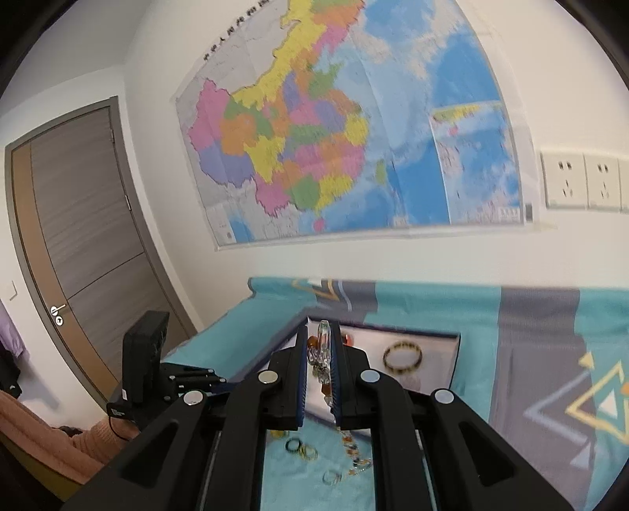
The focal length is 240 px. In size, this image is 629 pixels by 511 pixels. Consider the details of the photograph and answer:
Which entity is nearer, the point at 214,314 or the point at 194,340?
the point at 194,340

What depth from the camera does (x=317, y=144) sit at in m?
0.430

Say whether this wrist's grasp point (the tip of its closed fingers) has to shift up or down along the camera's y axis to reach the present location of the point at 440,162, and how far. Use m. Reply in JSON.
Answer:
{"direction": "up", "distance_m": 0.211}

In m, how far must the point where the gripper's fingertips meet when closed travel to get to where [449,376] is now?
0.258

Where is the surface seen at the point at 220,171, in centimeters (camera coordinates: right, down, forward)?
(-29.2, -30.5, 64.7)

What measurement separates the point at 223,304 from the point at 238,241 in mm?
460

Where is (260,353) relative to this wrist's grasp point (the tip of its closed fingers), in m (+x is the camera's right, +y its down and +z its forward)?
(-0.116, 0.131, 0.334)

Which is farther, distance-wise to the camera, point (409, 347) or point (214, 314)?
point (214, 314)

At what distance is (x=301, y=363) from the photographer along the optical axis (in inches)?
3.43

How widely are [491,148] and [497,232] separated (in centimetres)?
13.8

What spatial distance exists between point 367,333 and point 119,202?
155.7 centimetres

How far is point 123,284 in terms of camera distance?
1.118m

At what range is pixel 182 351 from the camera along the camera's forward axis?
530mm

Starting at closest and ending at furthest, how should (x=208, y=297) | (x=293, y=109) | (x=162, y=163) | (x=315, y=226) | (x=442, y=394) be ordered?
(x=442, y=394) < (x=293, y=109) < (x=315, y=226) < (x=162, y=163) < (x=208, y=297)

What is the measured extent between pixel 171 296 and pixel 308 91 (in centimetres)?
146.1

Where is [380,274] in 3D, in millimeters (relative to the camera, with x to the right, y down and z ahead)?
(133, 7, 492)

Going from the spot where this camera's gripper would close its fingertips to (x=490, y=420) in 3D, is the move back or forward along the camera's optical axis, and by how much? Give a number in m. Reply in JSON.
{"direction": "forward", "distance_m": 0.058}

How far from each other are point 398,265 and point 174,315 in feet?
4.849

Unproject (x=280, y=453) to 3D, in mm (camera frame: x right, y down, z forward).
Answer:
(-47, 237, 247)

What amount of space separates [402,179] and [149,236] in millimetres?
1487

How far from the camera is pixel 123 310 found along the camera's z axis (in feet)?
3.658

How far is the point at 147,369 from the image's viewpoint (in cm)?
16.5

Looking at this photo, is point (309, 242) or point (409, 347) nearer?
point (409, 347)

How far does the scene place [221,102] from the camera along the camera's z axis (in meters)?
0.512

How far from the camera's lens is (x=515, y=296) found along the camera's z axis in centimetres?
30.9

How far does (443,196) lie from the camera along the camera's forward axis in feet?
1.133

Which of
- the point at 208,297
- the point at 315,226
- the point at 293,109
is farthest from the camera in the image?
the point at 208,297
